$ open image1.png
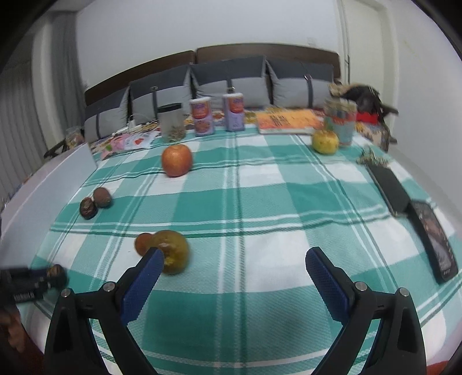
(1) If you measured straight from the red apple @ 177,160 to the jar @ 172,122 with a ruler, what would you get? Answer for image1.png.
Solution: 25.7 cm.
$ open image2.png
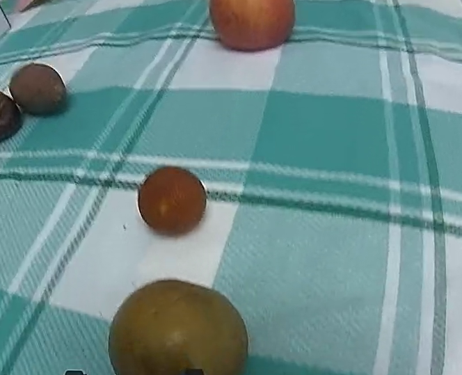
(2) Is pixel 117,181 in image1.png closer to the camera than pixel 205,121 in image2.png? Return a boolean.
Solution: False
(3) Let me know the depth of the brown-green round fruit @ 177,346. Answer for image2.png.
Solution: 11.6 cm.
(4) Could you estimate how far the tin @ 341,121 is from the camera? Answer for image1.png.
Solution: 34.9 cm.
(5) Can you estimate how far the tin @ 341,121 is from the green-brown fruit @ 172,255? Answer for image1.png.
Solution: 44.6 cm.
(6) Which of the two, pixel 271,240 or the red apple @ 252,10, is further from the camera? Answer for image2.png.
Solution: The red apple @ 252,10.
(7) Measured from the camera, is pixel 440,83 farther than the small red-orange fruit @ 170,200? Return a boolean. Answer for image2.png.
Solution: True
